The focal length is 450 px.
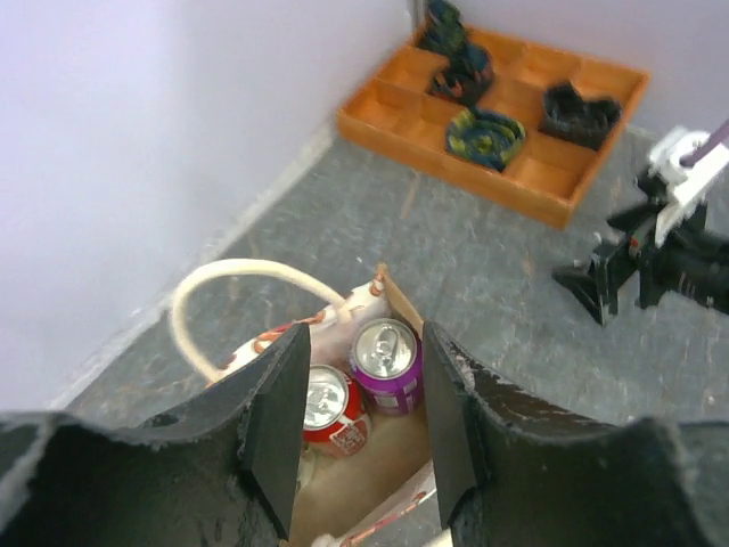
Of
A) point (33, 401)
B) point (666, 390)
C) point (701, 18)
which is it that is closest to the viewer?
point (666, 390)

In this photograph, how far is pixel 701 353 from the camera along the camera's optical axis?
44.7 cm

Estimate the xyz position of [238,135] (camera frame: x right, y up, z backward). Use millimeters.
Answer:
(-160, 166, -534)

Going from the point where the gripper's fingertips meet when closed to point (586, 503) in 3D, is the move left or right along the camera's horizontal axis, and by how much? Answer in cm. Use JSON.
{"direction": "right", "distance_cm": 2.3}

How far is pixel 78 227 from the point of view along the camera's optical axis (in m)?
0.430

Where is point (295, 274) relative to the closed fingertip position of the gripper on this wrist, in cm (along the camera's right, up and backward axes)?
(-4.9, 1.8, -15.2)

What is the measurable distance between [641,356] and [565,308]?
87 millimetres

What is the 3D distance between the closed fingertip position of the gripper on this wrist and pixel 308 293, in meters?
0.400

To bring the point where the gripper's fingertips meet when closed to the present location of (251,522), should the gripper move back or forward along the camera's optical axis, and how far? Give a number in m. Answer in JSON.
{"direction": "back", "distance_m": 0.074}

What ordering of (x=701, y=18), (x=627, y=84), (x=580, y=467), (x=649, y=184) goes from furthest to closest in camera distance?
(x=627, y=84) → (x=701, y=18) → (x=649, y=184) → (x=580, y=467)

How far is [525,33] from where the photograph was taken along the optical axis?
0.660 m

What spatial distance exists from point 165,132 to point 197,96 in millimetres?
52

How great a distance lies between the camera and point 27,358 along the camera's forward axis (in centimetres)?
45.0

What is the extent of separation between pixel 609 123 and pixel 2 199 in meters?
0.651

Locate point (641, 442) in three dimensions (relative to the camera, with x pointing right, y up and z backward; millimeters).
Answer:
(21, -13, -34)

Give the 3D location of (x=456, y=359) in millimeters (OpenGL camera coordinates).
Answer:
(20, -21, -107)

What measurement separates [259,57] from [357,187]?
0.661 ft

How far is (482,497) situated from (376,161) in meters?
0.600

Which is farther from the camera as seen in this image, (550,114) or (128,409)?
(550,114)

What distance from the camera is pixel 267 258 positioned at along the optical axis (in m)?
0.575

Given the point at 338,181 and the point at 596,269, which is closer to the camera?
the point at 596,269

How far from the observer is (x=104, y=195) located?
1.429 ft

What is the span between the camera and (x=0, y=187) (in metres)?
0.365

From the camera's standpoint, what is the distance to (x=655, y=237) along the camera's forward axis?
35.2 cm

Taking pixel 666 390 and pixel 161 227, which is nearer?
pixel 666 390

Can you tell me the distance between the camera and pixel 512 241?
0.542m

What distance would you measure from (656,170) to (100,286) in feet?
1.740
